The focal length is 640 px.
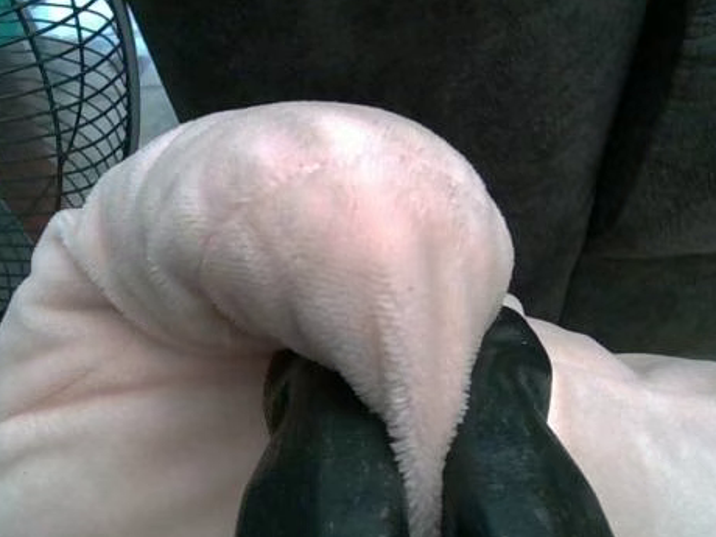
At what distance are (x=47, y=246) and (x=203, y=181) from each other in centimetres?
6.3

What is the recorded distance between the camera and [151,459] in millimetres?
113

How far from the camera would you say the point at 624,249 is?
1.196ft

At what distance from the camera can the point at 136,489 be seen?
11.4 cm

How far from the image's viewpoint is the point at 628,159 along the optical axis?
317mm

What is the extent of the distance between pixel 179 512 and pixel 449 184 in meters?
0.08

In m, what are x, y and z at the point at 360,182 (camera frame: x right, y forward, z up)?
(0.000, 0.066, 0.009)

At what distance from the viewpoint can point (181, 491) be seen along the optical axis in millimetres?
112

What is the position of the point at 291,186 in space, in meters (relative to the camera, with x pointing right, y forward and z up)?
(-0.007, 0.067, 0.009)

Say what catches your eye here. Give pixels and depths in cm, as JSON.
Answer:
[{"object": "pink pillow", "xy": [316, 249], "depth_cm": 6.4}]

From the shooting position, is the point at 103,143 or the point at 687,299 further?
the point at 687,299

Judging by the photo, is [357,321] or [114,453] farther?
[114,453]

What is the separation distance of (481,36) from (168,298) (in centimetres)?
22.2

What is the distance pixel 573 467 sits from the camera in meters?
0.06

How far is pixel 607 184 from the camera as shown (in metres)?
0.33

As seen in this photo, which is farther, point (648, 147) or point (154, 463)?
point (648, 147)

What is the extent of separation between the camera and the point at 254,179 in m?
0.07

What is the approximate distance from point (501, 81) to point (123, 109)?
0.570 feet
